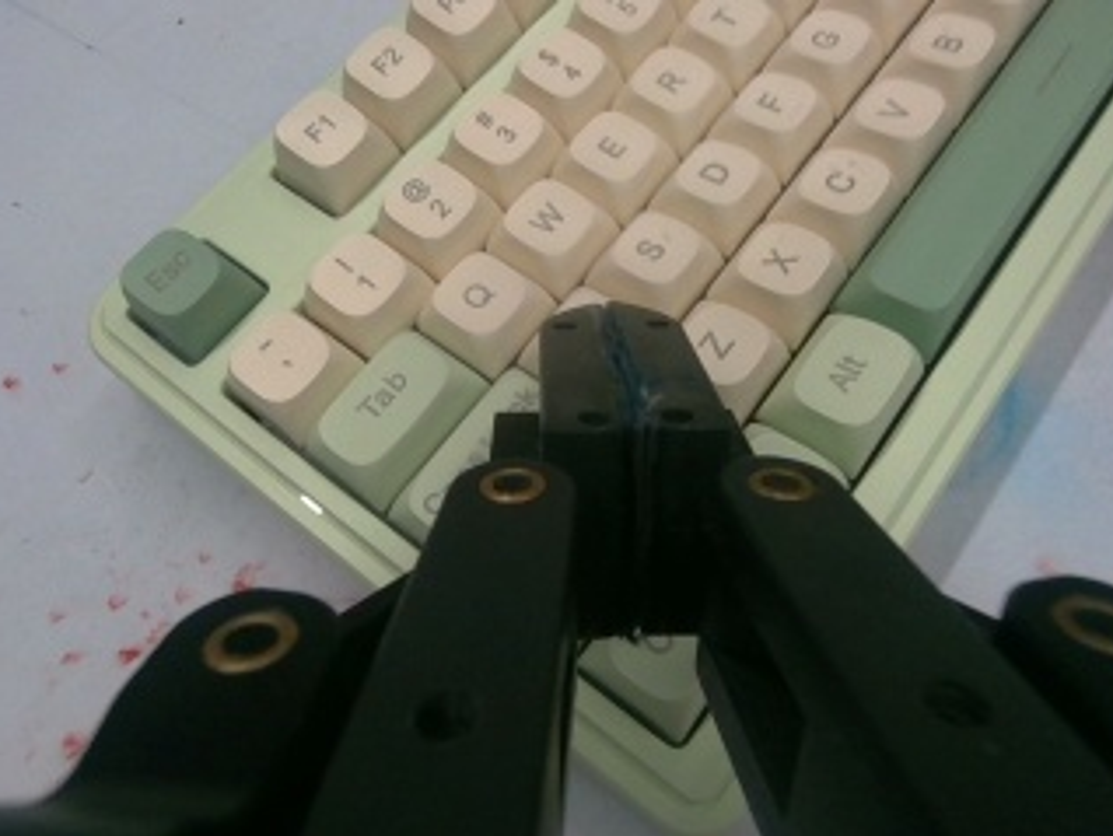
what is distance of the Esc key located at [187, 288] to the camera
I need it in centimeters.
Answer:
12.9 centimeters.
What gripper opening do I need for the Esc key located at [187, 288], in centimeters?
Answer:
2.0 centimeters.
